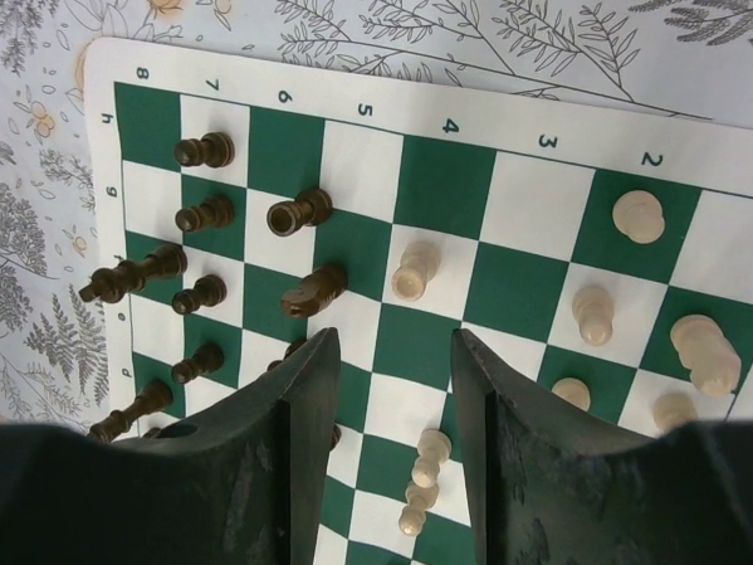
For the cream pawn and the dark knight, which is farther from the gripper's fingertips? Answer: dark knight
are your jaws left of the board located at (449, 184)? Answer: Yes.
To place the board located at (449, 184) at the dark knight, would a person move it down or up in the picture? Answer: down
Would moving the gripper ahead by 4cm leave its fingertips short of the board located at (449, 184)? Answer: Yes.
